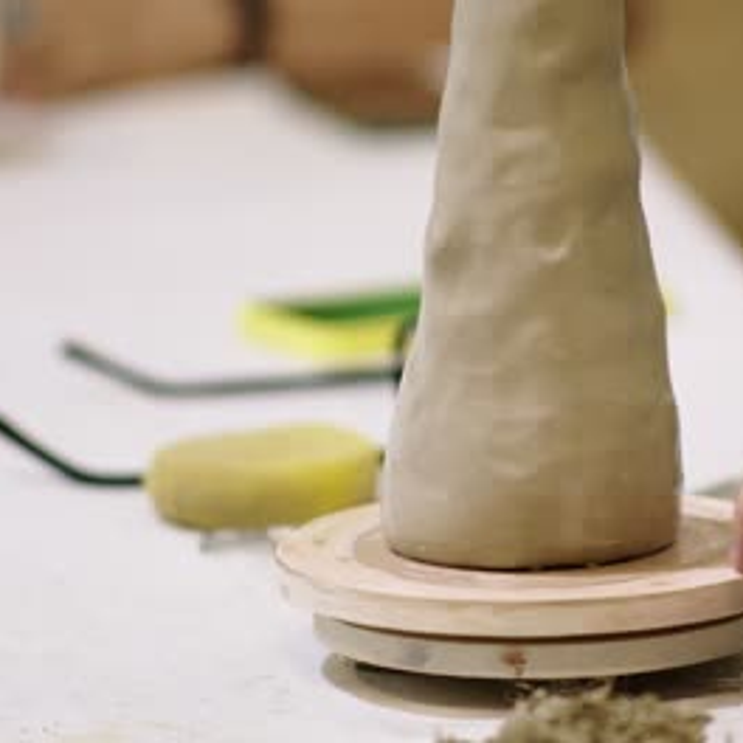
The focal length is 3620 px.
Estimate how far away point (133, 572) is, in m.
1.442
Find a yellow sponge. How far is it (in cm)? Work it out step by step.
Pixel: (263, 477)
Edges: (147, 488), (378, 465)
Span in the image = √((378 − 147)² + (488 − 465)²) = 232 px
Actual span ≈ 9.5 cm
Distance from the camera = focal length × actual span ÷ span in the image = 3620 × 9.5 ÷ 232 = 148.2 cm
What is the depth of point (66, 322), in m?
1.960
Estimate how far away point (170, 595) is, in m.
1.409
